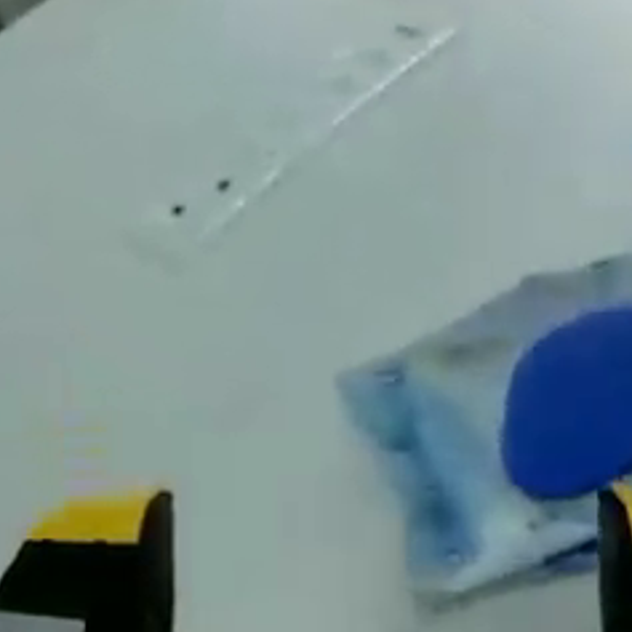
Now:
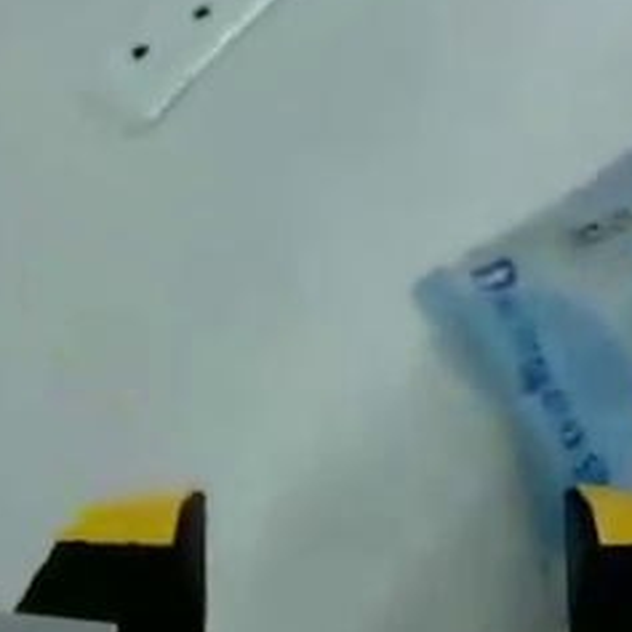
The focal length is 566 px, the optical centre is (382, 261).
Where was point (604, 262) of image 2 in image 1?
[473, 373]
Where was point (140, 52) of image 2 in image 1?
[175, 212]
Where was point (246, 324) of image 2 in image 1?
[232, 406]
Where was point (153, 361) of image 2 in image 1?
[166, 426]
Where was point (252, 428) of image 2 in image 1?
[228, 474]
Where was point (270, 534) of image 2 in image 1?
[231, 547]
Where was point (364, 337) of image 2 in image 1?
[309, 420]
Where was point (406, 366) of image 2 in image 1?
[335, 440]
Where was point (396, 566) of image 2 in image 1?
[314, 576]
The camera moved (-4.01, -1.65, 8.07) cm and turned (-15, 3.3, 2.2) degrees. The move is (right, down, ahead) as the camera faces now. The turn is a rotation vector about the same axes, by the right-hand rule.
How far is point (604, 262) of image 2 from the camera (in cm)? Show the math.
Same point in image 1: (473, 373)
Lens distortion: too large to triangulate
Estimated depth ≈ 15.8 cm
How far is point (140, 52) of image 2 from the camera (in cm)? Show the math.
Same point in image 1: (175, 212)
Lens distortion: too large to triangulate
Estimated depth ≈ 22.9 cm
